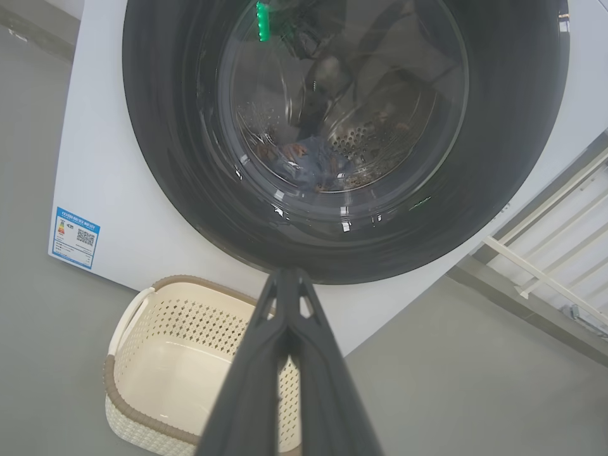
Prompt: If you measured from the camera, how much farther would the point at (492,436) be than the point at (92,336), in m?
Response: 0.331 m.

Prompt: is the point at (459,285) closer than 0.9 m to the camera
Return a boolean.
Response: False

Prompt: Which of the point at (501,271) and the point at (66,186) is at the greater distance from the camera?
Response: The point at (501,271).

Prompt: What's the camera depth reading for the point at (323,242), in m?
Response: 0.454 m.

Prompt: What's the camera depth reading for the point at (424,361), in m?
Response: 0.895 m.

Prompt: Next, the distance between the point at (323,242) and the point at (424,361). (Unit: m)
Response: 0.667 m.

